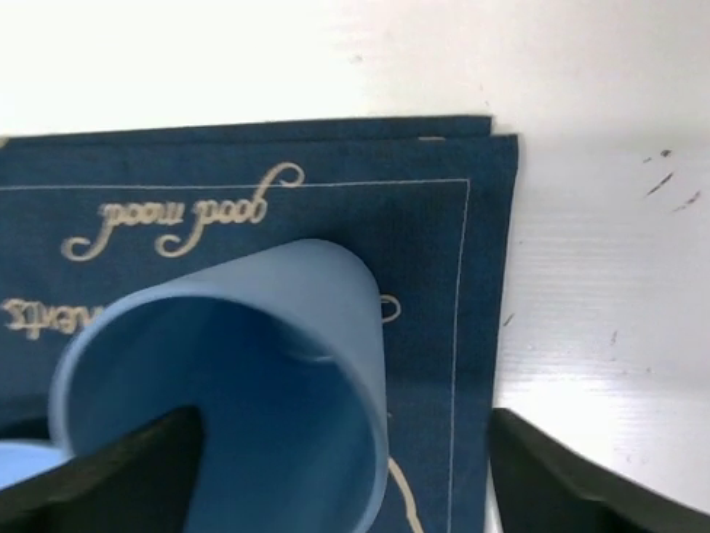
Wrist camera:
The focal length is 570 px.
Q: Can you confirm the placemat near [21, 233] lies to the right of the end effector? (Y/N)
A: N.
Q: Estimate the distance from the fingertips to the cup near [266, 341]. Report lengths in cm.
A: The cup near [266, 341] is 12.5 cm away.
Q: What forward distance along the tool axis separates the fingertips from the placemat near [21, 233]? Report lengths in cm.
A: 12.8 cm ahead.
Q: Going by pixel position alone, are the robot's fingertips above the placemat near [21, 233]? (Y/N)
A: N.
